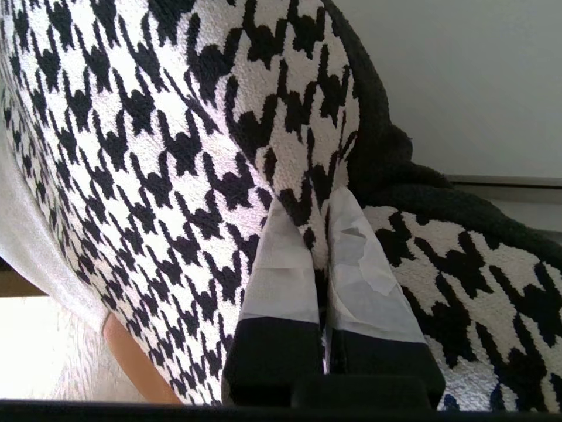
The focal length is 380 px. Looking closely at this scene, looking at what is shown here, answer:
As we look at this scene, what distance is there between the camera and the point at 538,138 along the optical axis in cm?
26.5

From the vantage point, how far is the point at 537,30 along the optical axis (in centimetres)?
26.7

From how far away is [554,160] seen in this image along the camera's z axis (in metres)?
0.261

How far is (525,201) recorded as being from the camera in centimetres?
27.5

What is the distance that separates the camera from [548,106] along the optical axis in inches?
10.33

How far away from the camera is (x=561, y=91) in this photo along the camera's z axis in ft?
0.848

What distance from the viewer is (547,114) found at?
263 mm

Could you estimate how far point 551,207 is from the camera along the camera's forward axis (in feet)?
0.871

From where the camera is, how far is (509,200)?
0.281m
